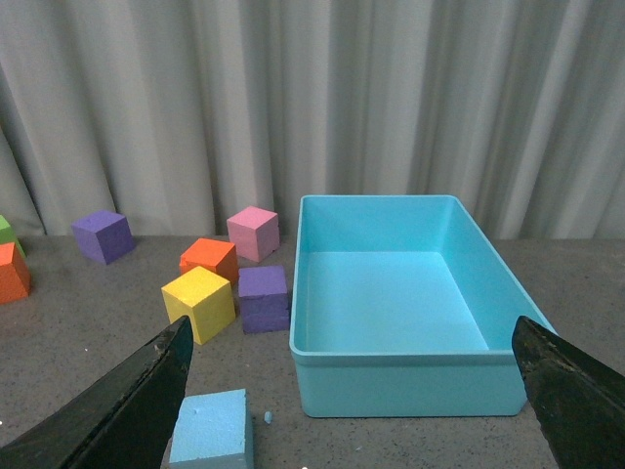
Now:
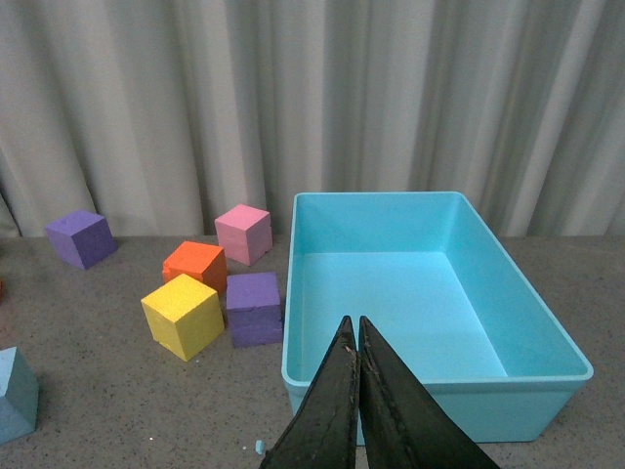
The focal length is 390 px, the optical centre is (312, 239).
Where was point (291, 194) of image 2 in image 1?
[297, 197]
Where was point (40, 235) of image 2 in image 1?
[64, 234]
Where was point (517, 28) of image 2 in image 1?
[505, 46]
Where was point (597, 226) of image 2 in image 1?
[585, 229]
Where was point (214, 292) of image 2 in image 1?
[227, 282]
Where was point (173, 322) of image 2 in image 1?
[191, 307]
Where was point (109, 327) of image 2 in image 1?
[130, 315]
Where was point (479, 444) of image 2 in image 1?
[467, 417]
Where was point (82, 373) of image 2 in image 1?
[107, 354]
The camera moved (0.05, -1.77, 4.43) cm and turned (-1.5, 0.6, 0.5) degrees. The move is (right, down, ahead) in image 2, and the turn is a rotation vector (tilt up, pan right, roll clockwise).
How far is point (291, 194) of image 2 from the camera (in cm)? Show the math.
Same point in image 1: (297, 197)
Lens distortion: small
With the camera's turn undone = (297, 197) rotated by (1.5, -0.6, -0.5) degrees = (292, 187)
Parallax in y = 187 - 194 = -7 px, too small to triangulate
Depth ≈ 68.7 cm
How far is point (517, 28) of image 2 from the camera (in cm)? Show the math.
Same point in image 1: (505, 46)
Lens distortion: small
With the camera's turn undone = (505, 46) rotated by (1.5, -0.6, -0.5) degrees = (501, 32)
Parallax in x = 501 - 517 = -16 px
Pixels from centre = 501 - 312 = 189 px
Depth = (focal length · move right - pixels from centre · move ahead) / parallax = (390 · 0.05 - 189 · 4.43) / (-16) = (19.5 - 837.27) / (-16) = -817.77 / (-16) = 51.1 cm
